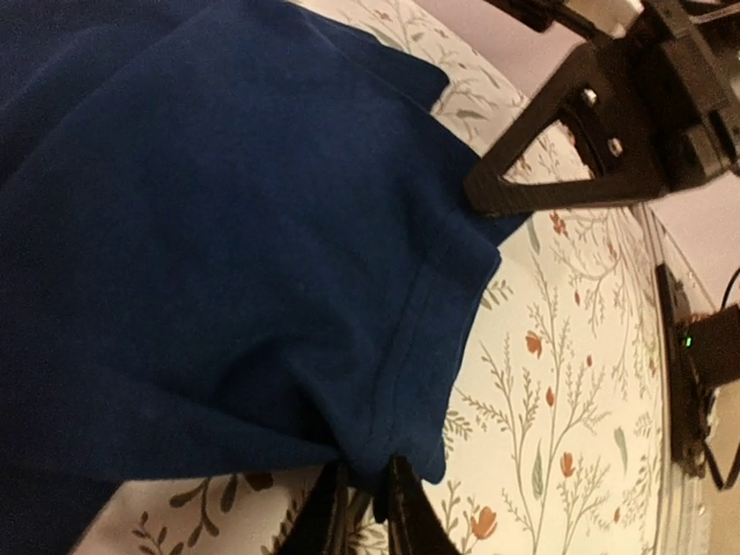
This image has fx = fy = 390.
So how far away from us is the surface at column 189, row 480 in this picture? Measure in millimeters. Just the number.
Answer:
78
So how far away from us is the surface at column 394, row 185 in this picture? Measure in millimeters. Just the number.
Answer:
145
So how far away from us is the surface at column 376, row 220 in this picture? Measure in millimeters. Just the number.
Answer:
136
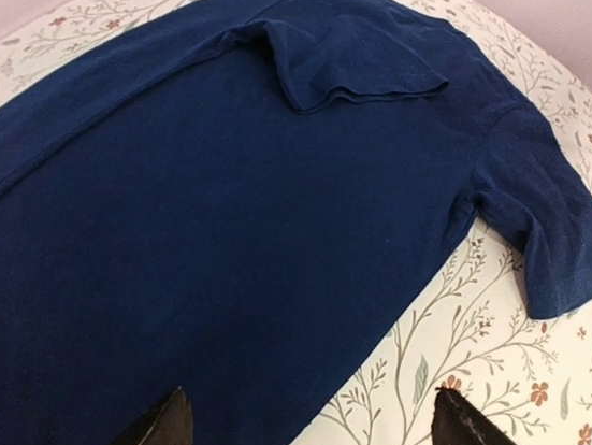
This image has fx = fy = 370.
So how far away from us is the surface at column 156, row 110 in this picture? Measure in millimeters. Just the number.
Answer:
247
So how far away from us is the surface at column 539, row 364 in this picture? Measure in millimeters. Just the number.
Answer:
200
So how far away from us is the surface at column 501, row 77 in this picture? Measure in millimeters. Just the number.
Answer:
341
